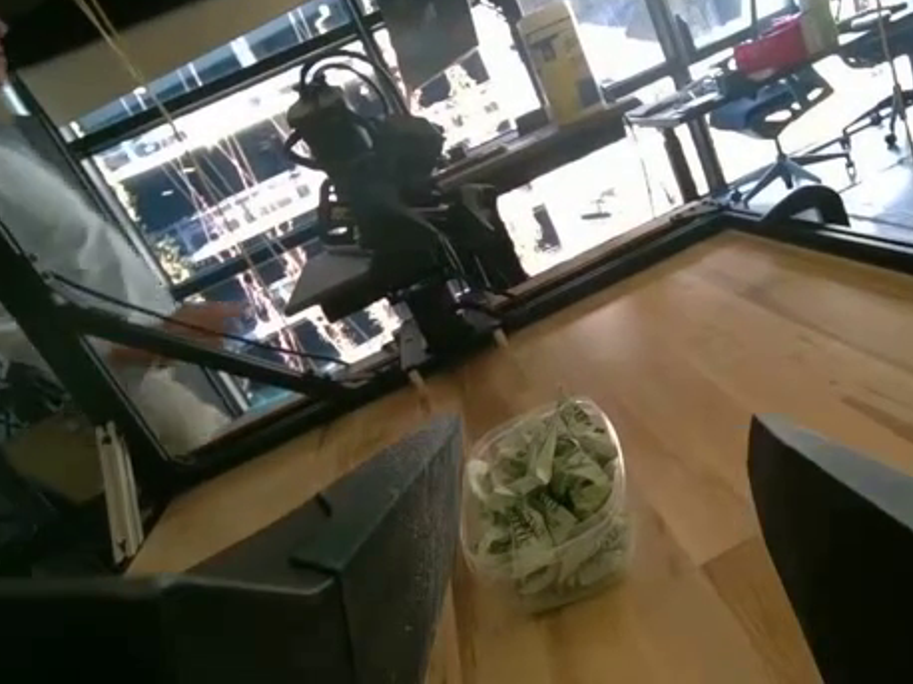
Query: Identify whether the container at x=549, y=537 is left or right of the gripper in the image.
Result: left
Query: What forward advance puts the fingertips level with the container at x=549, y=537? Use m. Round it.
Result: 0.19
